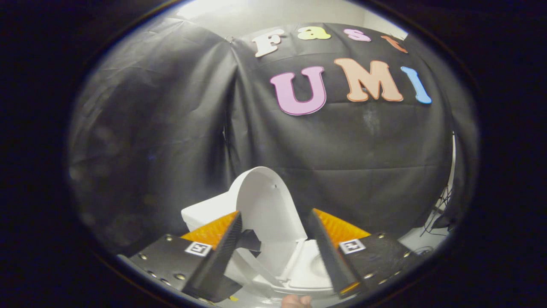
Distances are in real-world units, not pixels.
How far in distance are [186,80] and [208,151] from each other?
1.533 feet

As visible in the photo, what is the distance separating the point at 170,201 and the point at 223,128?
501 millimetres

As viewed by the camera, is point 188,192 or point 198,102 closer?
point 188,192

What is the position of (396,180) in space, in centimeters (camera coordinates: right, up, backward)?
(63.2, -12.9, -53.4)

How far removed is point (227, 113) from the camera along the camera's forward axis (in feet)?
2.419

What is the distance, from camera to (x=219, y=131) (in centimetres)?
67.6

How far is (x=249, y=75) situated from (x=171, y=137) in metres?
0.718

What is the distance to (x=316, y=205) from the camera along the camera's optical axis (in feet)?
2.428

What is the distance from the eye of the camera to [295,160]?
762 mm

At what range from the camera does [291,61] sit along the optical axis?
0.668 meters

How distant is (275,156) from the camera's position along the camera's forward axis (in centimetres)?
80.8

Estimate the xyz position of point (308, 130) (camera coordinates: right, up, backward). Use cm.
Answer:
(16.6, 17.6, -71.6)

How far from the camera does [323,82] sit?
24.66 inches

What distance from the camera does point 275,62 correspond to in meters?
0.712

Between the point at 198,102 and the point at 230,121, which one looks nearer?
the point at 198,102

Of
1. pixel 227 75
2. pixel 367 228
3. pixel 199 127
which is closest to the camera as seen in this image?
pixel 199 127

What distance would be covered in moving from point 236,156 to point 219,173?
146mm

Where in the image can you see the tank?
(205, 211)
